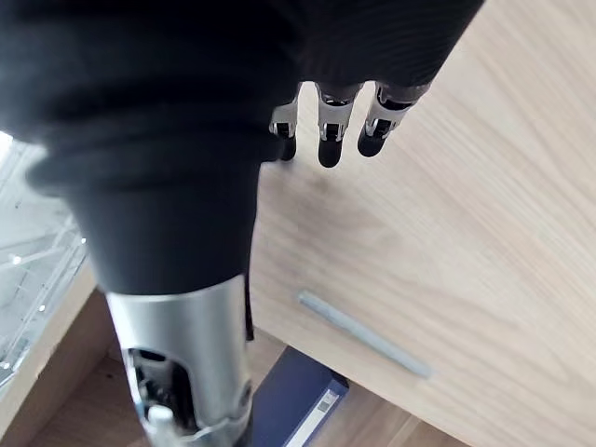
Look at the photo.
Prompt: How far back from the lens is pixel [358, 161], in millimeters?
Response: 239 mm.

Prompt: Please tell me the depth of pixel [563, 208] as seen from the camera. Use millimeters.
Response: It's about 267 mm away.

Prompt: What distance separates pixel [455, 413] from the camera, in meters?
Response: Close to 0.27 m.

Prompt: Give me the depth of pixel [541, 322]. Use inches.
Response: It's about 11 in away.

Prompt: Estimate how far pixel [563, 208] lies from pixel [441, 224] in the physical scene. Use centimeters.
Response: Around 13 cm, point to point.

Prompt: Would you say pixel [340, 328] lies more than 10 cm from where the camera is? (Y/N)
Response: Y.

